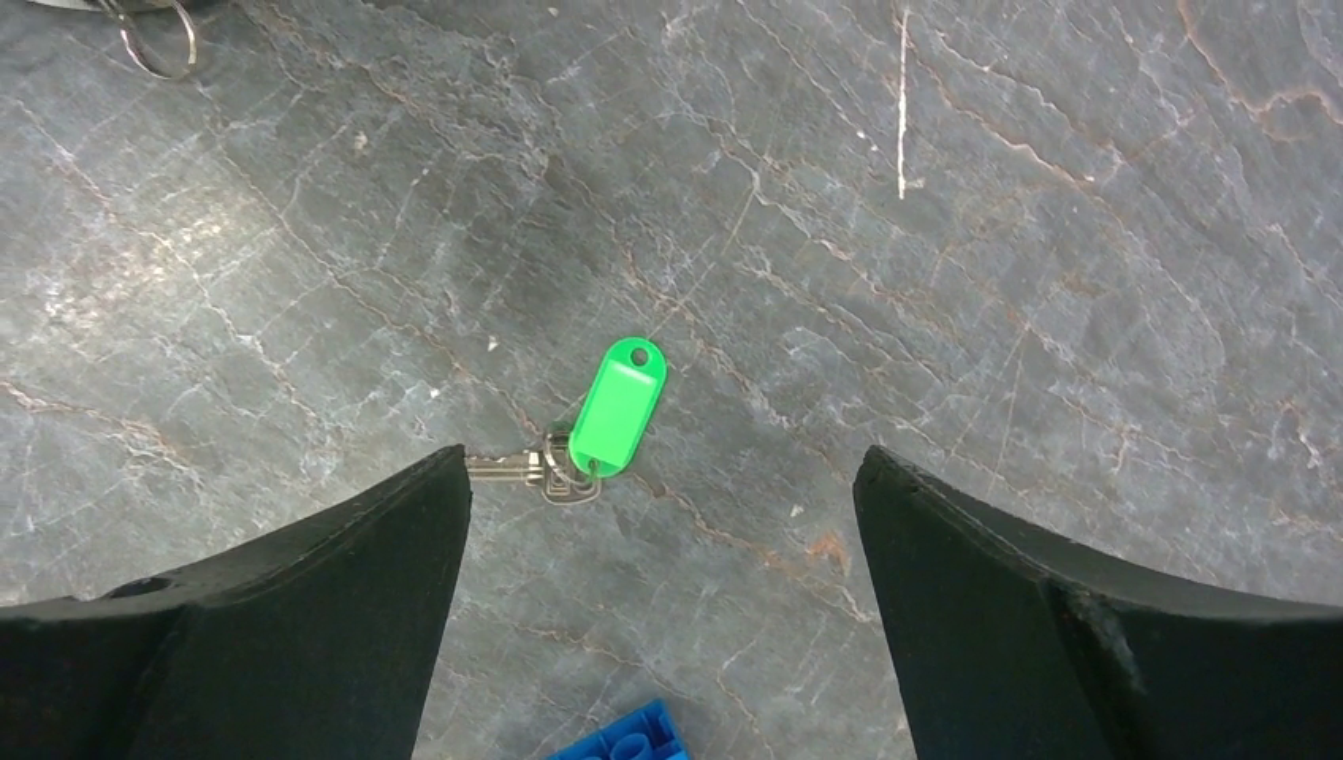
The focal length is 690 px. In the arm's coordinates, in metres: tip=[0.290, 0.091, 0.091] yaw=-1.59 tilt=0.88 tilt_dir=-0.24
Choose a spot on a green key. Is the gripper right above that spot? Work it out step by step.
Green key: at (623, 395)
Going straight down, the gripper lands at: (602, 424)
Error right in the picture: about 0.007 m
Error up in the picture: about 0.009 m
Picture right, in the arm's axes = (cos(yaw), sin(yaw)) = (cos(-1.59), sin(-1.59)) = (-0.019, -1.000)
Picture up, in the arm's axes = (-sin(yaw), cos(yaw)) = (1.000, -0.019)
Move = error right * picture right + error up * picture up = 0.007 * (-0.019, -1.000) + 0.009 * (1.000, -0.019) = (0.009, -0.007) m
Target = tip + move = (0.290, 0.091) + (0.009, -0.007) = (0.299, 0.084) m
Length of the move = sqrt(0.009^2 + (-0.007)^2) = 0.011 m
Lined up (within 0.02 m)? 0.011 < 0.02, so yes
